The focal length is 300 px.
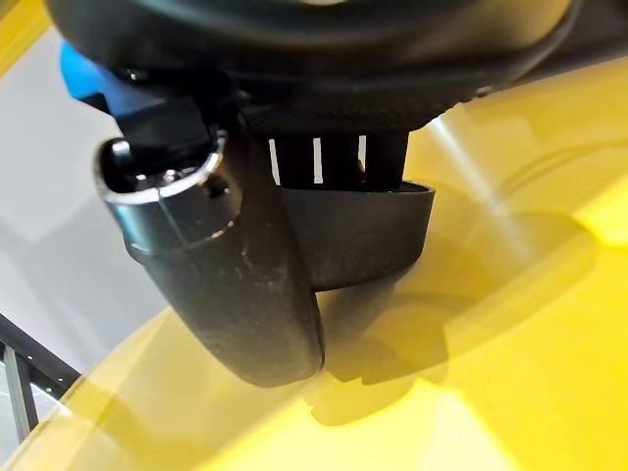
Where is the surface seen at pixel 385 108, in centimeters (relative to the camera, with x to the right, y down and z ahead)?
(1.4, -2.8, 6.0)

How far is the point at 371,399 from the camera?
0.09 m

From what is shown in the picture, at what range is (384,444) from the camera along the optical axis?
0.08 metres

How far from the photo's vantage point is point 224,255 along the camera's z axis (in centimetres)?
6.4

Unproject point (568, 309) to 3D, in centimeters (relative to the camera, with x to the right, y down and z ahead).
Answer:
(8.0, 2.0, 9.3)

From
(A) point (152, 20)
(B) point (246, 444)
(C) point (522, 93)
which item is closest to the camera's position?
(A) point (152, 20)

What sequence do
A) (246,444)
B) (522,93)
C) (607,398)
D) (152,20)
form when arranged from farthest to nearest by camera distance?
(522,93) > (246,444) > (607,398) > (152,20)

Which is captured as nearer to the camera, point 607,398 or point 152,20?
point 152,20

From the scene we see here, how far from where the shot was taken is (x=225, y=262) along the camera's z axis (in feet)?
0.21

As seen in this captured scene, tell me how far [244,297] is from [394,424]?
57mm

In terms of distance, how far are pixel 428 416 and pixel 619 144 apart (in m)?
0.12

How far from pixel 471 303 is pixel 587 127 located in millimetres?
94

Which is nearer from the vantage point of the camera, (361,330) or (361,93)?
(361,93)

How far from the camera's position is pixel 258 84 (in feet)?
0.20

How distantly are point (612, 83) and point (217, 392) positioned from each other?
0.714 ft

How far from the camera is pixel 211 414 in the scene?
0.12 m

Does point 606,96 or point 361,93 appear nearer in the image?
point 361,93

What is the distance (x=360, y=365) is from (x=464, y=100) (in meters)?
0.08

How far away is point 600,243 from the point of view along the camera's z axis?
0.334ft

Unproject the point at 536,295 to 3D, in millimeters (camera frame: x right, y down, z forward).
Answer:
(77, 17, 103)

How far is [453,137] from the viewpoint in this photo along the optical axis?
13.6cm

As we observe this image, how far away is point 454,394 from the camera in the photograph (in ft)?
0.28

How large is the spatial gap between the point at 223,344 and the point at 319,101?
6.1cm
